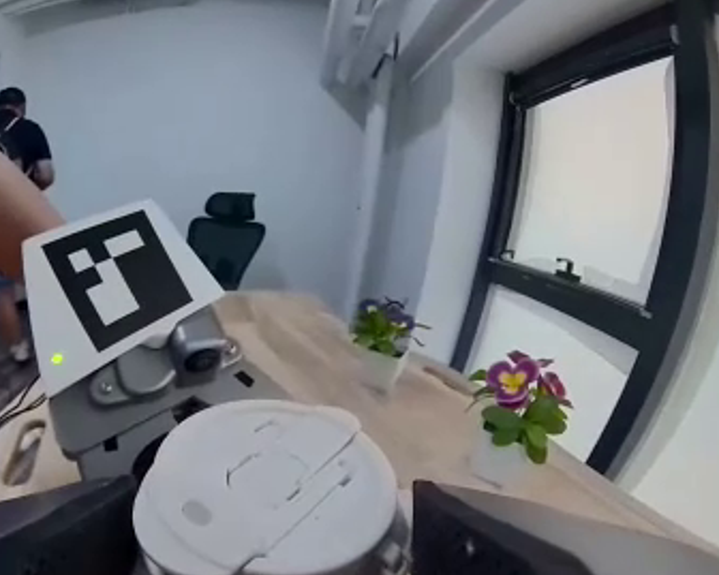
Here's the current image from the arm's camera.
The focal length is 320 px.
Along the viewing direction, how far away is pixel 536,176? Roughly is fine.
1.4 metres
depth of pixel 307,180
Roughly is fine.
2.4 metres
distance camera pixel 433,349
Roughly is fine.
1.7 metres
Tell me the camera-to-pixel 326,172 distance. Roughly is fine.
2.5 metres
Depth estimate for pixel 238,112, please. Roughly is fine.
2.2 metres
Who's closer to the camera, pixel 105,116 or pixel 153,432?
Pixel 153,432
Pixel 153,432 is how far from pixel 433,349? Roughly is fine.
1.6 metres
